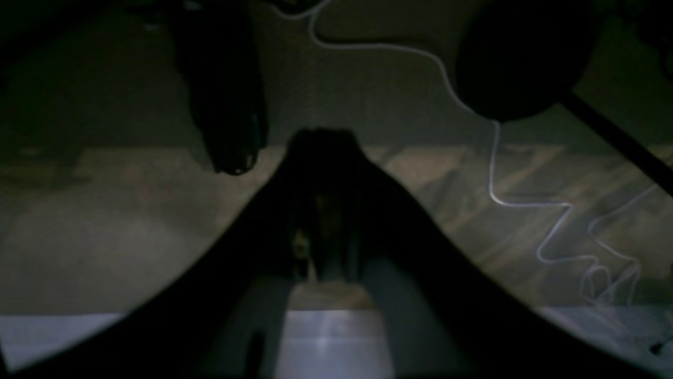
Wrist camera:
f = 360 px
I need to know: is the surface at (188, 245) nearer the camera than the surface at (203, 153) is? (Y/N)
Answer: N
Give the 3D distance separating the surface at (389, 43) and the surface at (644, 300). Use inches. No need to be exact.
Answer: 36 inches
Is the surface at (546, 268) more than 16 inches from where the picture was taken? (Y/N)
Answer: Y
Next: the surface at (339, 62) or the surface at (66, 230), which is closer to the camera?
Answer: the surface at (339, 62)
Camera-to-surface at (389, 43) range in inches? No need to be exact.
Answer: 19 inches
